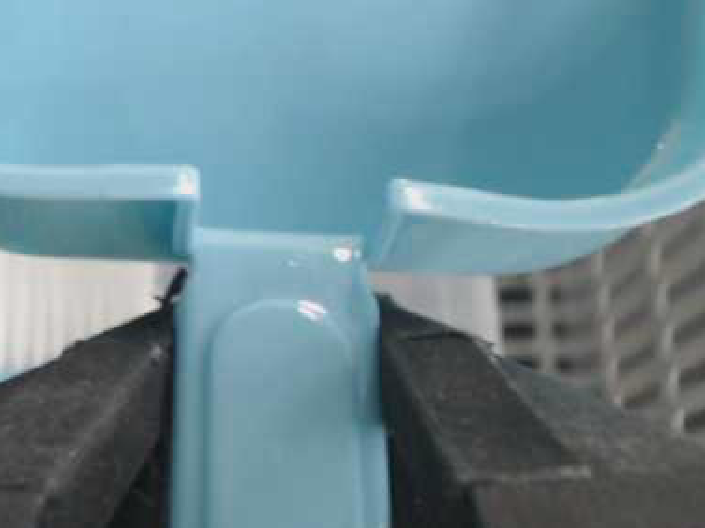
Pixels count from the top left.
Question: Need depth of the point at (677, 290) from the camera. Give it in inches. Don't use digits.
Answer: sixteen inches

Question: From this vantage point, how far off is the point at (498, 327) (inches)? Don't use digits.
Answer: seventeen inches

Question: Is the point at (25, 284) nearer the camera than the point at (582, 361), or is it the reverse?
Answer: the point at (25, 284)

